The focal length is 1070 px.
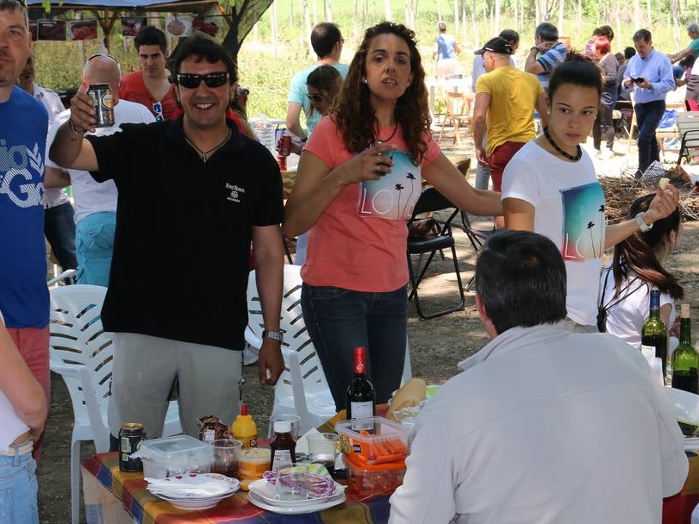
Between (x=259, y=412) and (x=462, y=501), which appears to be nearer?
(x=462, y=501)

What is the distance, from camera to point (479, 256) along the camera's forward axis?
2268 mm

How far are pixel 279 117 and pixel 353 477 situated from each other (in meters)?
21.0

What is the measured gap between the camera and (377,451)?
2748 mm

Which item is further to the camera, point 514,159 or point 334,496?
point 514,159

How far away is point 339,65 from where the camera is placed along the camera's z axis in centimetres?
787

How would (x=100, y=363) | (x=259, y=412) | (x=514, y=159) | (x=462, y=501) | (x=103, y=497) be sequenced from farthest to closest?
1. (x=259, y=412)
2. (x=100, y=363)
3. (x=514, y=159)
4. (x=103, y=497)
5. (x=462, y=501)

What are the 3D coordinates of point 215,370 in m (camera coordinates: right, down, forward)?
(-0.41, 0.33, 3.28)

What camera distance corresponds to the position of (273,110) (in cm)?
2441

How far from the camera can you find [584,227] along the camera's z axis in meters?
3.70

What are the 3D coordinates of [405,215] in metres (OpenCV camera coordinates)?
(0.19, -0.15, 3.55)

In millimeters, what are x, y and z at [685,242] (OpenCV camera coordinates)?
(3012, -175, 9528)

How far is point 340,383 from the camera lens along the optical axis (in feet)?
11.5

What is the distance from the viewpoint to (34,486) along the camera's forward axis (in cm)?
258

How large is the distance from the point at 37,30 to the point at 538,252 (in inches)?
428

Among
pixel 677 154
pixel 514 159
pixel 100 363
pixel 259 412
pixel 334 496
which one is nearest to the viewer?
pixel 334 496

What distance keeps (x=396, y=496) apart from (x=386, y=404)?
124cm

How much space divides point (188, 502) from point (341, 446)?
46 centimetres

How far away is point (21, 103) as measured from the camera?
3177 millimetres

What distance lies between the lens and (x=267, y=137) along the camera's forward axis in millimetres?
10543

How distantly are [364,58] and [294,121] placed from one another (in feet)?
13.8

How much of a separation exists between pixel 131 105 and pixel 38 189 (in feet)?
6.32
